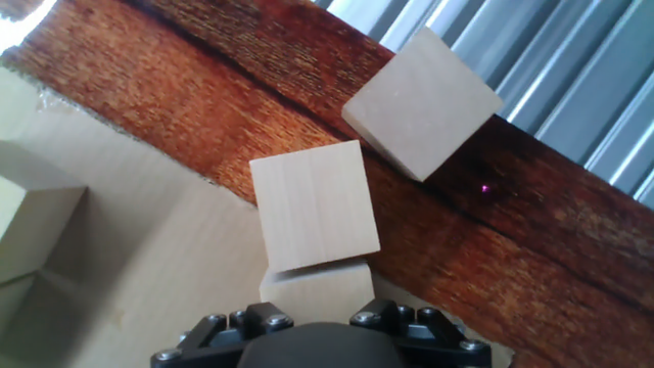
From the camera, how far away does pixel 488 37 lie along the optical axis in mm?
300

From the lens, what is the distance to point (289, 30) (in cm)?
29.7

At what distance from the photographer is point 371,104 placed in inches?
9.43

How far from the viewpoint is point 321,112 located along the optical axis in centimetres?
30.0

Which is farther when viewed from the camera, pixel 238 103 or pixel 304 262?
pixel 238 103

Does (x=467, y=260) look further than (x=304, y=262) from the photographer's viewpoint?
Yes

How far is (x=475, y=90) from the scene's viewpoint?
0.240 metres

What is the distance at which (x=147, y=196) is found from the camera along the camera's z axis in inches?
11.68

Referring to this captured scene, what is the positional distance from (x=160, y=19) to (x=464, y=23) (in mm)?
195

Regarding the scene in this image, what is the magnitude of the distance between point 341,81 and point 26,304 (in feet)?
0.817

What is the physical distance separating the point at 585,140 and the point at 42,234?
1.123ft

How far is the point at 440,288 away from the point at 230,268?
0.455 ft

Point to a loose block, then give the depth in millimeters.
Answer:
(314, 208), 241 millimeters

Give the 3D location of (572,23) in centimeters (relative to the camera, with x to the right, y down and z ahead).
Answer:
(15.7, -10.1, 30.0)

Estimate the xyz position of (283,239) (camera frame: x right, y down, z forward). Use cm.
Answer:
(-2.4, 3.1, 24.1)

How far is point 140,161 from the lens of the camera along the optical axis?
296 mm

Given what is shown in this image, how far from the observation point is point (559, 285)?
0.306 metres

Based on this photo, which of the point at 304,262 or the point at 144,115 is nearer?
the point at 304,262
